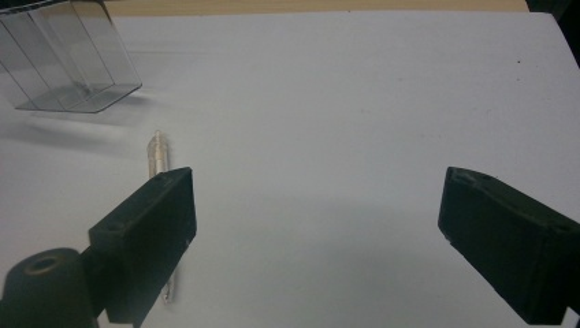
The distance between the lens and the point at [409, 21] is 315 mm.
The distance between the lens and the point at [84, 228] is 216 mm.
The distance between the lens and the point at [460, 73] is 256 mm.
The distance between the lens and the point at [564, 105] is 219 mm.
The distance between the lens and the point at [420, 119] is 232 mm.
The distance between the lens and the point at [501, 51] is 265 mm.
